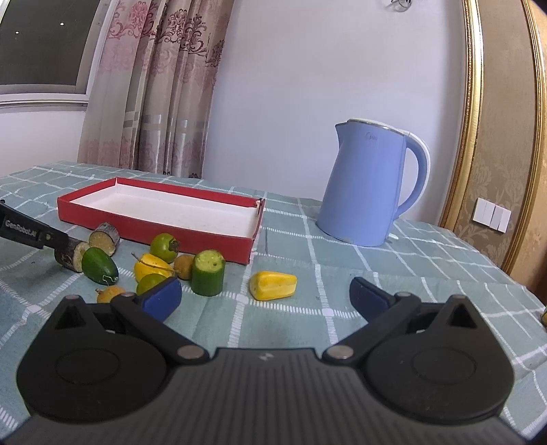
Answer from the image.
In the wrist camera image, does the yellow fruit located at (266,284) need to be moved right or left to be at the blue kettle?
Answer: right
Take the blue kettle as the reference point: in the frame, is the yellow fruit located at (266,284) up or down from it?
Answer: down
Imagine the robot picked up the green fruit located at (99,268) and placed it at the blue kettle. Would it have moved the object closer to the camera or farther from the camera?
Answer: farther
Hey, can you tell me whether the yellow fruit located at (266,284) is closer to the camera or farther from it than the blue kettle?
Answer: closer
Imagine someone sliding the blue kettle over to the green fruit located at (99,268). Right or left, in the image?
Answer: left
